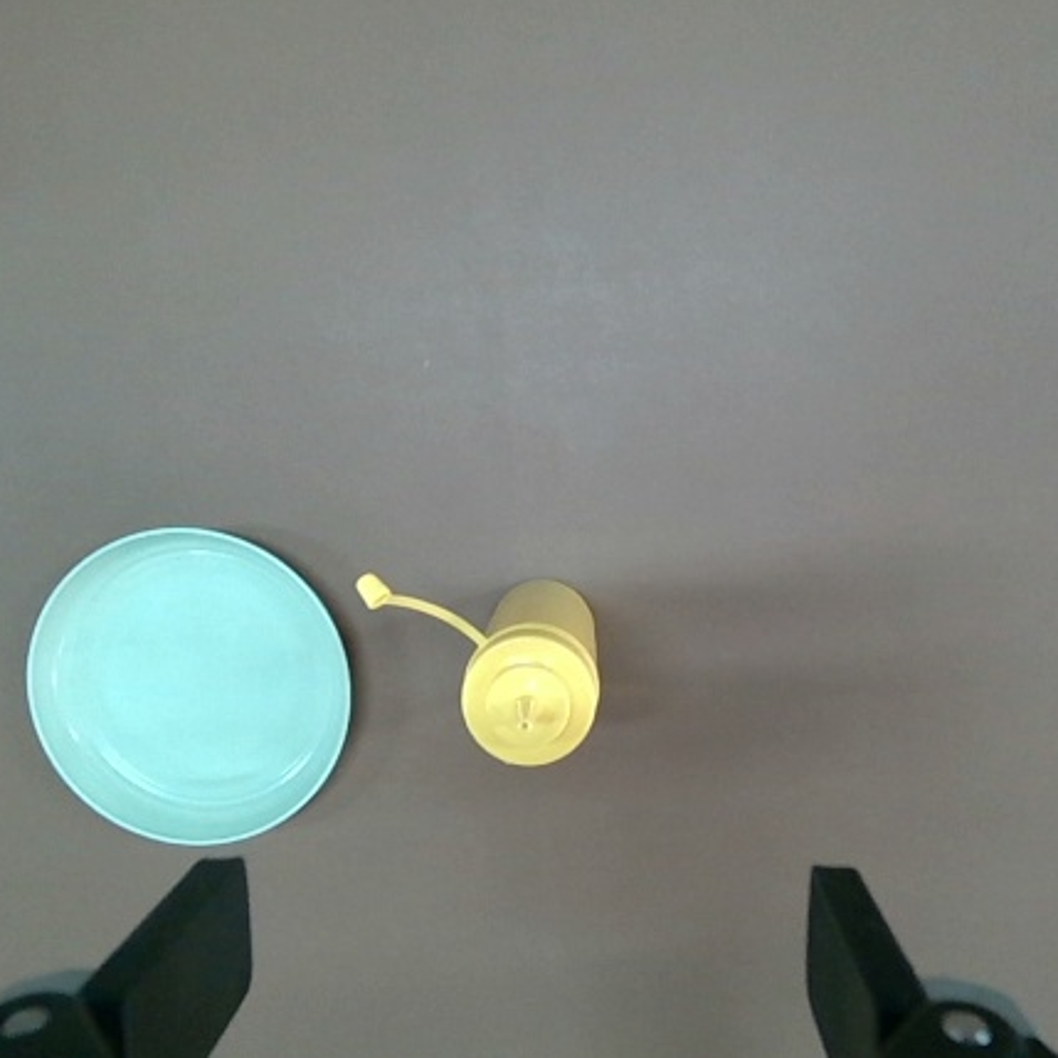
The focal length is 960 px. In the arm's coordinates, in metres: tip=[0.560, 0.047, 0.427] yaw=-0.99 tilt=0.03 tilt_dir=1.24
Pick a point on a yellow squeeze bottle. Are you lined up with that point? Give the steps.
Yellow squeeze bottle: pixel (531, 679)
Where the gripper would land: (590, 576)
Offset right in the image ≈ -0.022 m
Offset up in the image ≈ -0.025 m
Image right, in the arm's axes = (cos(yaw), sin(yaw)) = (cos(-0.99), sin(-0.99)) = (0.549, -0.836)
Image up, in the arm's axes = (-sin(yaw), cos(yaw)) = (0.836, 0.549)
Move = offset right × image right + offset up × image up = -0.022 × (0.549, -0.836) + (-0.025) × (0.836, 0.549) = (-0.033, 0.005) m
New position = tip + move = (0.560, 0.047) + (-0.033, 0.005) = (0.527, 0.052) m
Length of the move = √((-0.033)² + 0.005²) = 0.033 m
Lined up (within 0.02 m)? 0.033 ≥ 0.02, so no
